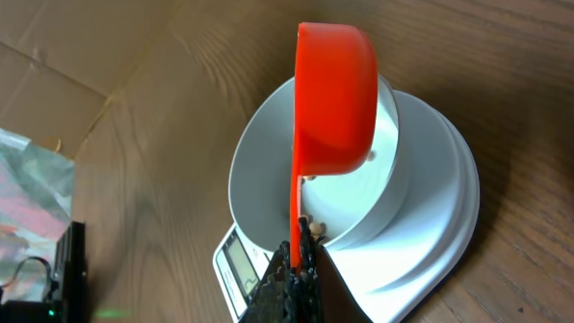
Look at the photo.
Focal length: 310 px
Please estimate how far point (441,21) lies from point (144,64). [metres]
Straight line: 0.723 metres.

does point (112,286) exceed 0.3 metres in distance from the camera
yes

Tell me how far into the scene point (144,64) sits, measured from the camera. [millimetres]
Depth: 780 millimetres.

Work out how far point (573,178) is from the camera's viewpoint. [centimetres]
The camera is 16.2 centimetres from point (573,178).

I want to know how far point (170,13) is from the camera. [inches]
It's 32.0 inches away.

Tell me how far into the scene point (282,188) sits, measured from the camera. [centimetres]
Close to 23.0 centimetres.

